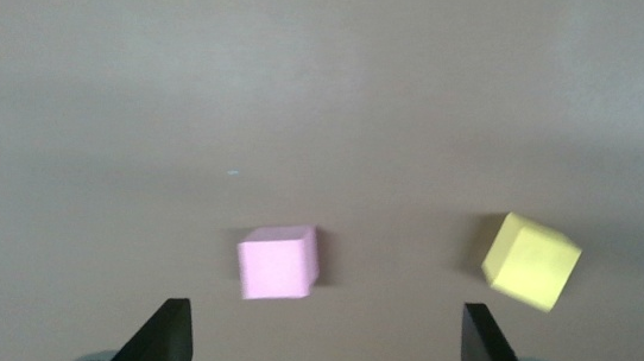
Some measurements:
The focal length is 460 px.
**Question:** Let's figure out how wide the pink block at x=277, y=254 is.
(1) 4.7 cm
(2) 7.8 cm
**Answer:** 2

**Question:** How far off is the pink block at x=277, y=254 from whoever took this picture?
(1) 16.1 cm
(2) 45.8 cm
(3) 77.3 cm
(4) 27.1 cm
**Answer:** 2

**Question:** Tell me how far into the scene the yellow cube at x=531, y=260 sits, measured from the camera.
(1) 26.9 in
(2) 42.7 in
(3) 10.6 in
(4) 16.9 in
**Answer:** 4

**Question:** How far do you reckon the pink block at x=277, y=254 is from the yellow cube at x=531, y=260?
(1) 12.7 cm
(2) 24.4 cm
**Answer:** 2

